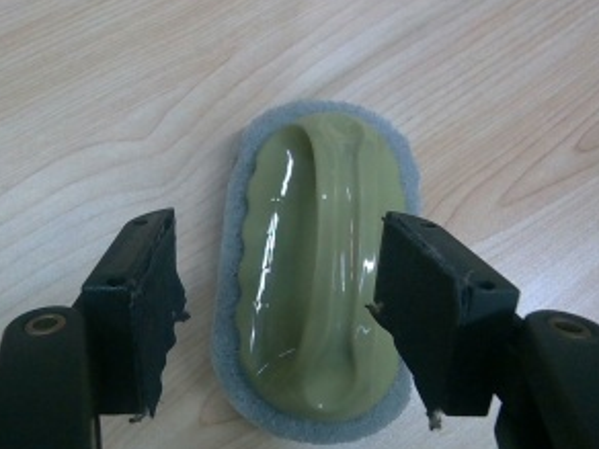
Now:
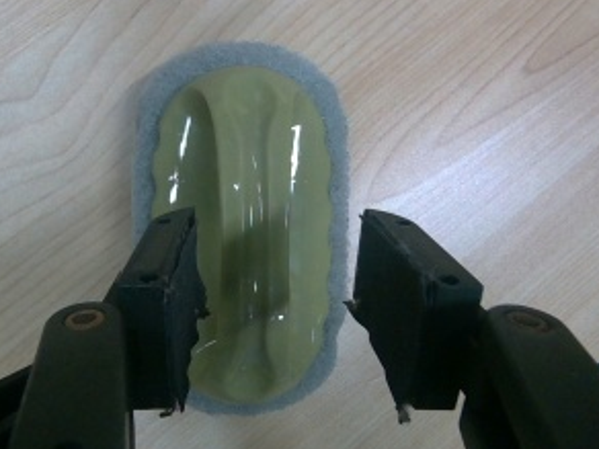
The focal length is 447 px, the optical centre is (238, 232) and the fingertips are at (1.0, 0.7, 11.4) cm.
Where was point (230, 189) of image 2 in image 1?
[322, 199]
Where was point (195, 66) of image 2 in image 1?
[289, 115]
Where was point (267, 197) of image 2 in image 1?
[359, 208]
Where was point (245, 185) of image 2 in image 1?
[336, 192]
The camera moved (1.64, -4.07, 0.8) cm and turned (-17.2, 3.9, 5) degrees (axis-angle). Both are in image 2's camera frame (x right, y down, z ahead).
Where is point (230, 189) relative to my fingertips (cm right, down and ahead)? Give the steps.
Match in image 1: (322, 199)
Lens distortion: small
Without the rotation = (322, 199) rotated by (17.2, -3.9, -5) degrees = (286, 51)
Shift in y = 51 - 189 = -138 px
Pixels from centre = 51 - 232 = -181 px
Depth = (focal length * move down - pixels from centre * move ahead) / shift = (447 * (-4.07) - (-181) * 0.8) / (-138) = (-1819.29 - (-144.8)) / (-138) = -1674.49 / (-138) = 12.1 cm
Right of the camera = (x - centre x) * depth / focal length = (230 - 238) * 12.1 / 447 = -0.2 cm
Down from the camera = (y - centre y) * depth / focal length = (189 - 232) * 12.1 / 447 = -1.2 cm
From the fingertips = (right, down, depth) - fingertips = (-0.2, -1.2, 12.1) - (1.0, 0.7, 11.4) = (-1.2, -1.9, 0.7) cm
Is that point where the fingertips would close? maybe
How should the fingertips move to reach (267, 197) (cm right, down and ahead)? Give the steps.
Match in image 1: (359, 208)
Lens distortion: small
Without the rotation = (359, 208) rotated by (17.2, -3.9, -5) degrees = (325, 59)
Shift in y = 59 - 197 = -138 px
Pixels from centre = 59 - 232 = -173 px
Depth = (focal length * move down - pixels from centre * move ahead) / shift = (447 * (-4.07) - (-173) * 0.8) / (-138) = (-1819.29 - (-138.4)) / (-138) = -1680.89 / (-138) = 12.2 cm
Right of the camera = (x - centre x) * depth / focal length = (267 - 238) * 12.2 / 447 = 0.8 cm
Down from the camera = (y - centre y) * depth / focal length = (197 - 232) * 12.2 / 447 = -1.0 cm
From the fingertips = (right, down, depth) - fingertips = (0.8, -1.0, 12.2) - (1.0, 0.7, 11.4) = (-0.2, -1.7, 0.8) cm
Is that point where the fingertips would close? maybe
